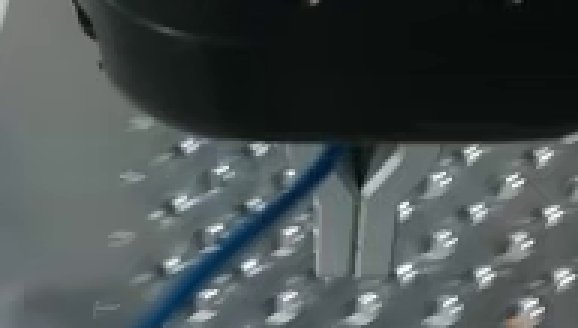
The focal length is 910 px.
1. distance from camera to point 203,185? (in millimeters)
Point 203,185 is at a depth of 251 millimeters.
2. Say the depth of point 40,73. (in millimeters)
From the lens, point 40,73 is about 277 millimeters away.
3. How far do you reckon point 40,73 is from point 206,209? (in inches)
The Euclidean distance from point 40,73 to point 206,209 measures 2.9 inches.
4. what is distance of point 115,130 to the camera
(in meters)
Point 115,130 is at a depth of 0.263 meters.
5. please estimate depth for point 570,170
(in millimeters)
Measured from the camera, point 570,170 is 255 millimeters away.
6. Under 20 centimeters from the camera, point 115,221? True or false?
False.
